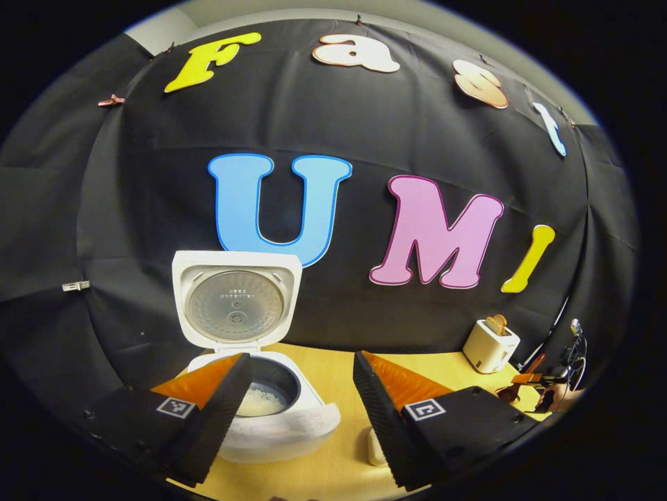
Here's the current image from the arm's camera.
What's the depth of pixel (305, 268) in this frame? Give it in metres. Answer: 0.552 m
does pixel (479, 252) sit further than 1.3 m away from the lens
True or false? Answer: false
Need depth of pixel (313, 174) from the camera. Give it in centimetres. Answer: 46.7 cm
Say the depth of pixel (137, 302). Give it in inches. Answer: 20.7 in
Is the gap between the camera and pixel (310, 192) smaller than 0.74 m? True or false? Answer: true
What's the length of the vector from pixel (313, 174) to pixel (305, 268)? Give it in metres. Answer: 0.261 m
